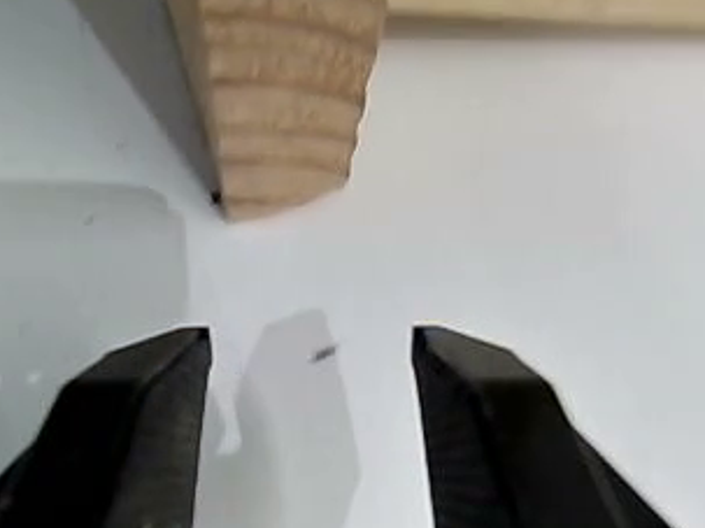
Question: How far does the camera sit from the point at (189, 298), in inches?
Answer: That's 5.1 in.

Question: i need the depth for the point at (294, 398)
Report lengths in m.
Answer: Depth: 0.126 m.

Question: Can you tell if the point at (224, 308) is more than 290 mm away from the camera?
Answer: No

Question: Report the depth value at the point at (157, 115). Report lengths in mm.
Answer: About 143 mm.

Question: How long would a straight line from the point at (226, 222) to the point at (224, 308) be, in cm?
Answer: The distance is about 1.8 cm.

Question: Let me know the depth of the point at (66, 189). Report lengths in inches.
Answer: Roughly 5.2 in.

